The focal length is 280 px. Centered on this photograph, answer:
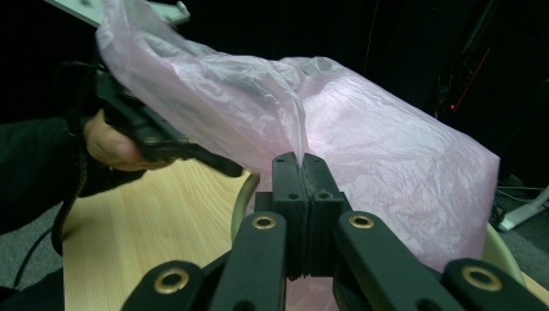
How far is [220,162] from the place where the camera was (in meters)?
0.203

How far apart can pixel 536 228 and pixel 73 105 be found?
80.63 inches

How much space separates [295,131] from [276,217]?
0.062 meters

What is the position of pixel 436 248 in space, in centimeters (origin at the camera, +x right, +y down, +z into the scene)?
(6.0, 3.4, 10.3)

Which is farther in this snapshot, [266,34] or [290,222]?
[266,34]

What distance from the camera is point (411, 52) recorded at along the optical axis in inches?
56.02

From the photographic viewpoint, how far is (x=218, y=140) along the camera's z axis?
0.143 meters

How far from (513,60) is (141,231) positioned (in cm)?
189.3

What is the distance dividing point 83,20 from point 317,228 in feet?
0.659

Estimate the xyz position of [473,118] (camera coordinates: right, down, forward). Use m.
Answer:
(1.246, -0.231, 1.747)

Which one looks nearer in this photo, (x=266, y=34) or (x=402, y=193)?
(x=402, y=193)

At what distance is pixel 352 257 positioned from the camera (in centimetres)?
6.2

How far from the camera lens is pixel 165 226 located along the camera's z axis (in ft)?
1.401

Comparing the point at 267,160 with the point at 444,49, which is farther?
the point at 444,49

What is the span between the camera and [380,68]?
1540 mm

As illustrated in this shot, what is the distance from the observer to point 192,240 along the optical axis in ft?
1.352

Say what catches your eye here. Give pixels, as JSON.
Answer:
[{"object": "bag", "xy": [361, 136]}]

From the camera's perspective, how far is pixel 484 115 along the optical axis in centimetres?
163.0
